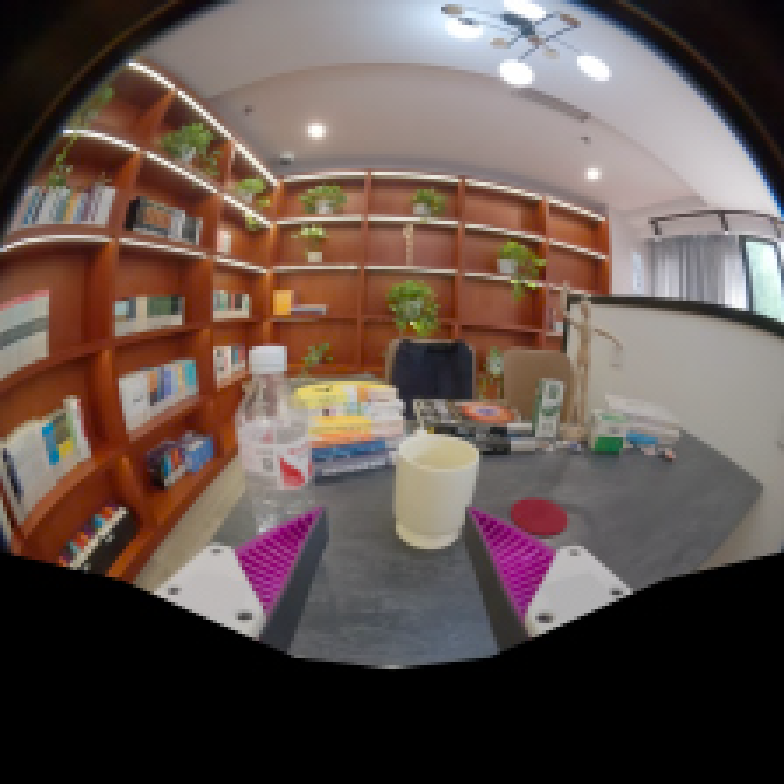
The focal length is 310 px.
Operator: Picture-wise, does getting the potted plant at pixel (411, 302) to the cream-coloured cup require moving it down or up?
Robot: down
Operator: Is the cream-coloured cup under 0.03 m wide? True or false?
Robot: false
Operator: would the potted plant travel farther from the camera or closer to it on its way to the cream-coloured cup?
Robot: closer
